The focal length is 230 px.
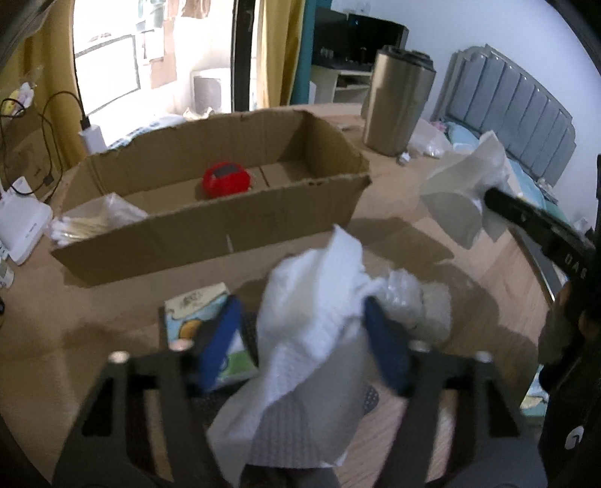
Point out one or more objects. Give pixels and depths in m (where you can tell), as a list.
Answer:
- crumpled white towel (312,338): 0.089 m
- yellow cartoon (195,312): 0.123 m
- cardboard box (210,229): 0.144 m
- clear plastic bag (409,300)

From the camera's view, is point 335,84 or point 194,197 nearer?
point 194,197

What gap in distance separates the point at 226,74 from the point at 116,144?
2019 millimetres

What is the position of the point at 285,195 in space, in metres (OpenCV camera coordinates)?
(-0.009, -0.029, 0.141)

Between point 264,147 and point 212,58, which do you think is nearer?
point 264,147

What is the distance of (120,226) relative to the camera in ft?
0.346

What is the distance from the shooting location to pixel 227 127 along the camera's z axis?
0.207 meters

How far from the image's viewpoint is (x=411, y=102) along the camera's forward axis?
0.774 ft

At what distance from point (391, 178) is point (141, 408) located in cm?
31.8

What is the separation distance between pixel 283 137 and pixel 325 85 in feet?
3.329

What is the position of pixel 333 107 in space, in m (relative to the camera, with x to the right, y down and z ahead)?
(0.075, -0.290, 0.432)

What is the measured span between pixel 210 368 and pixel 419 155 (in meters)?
0.395

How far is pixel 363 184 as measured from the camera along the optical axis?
164mm

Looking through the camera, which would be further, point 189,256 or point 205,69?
point 205,69

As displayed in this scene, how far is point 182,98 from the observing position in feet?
6.010

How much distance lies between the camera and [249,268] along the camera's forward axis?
17.7cm

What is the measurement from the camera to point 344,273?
11.6 centimetres

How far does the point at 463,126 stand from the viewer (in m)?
1.366
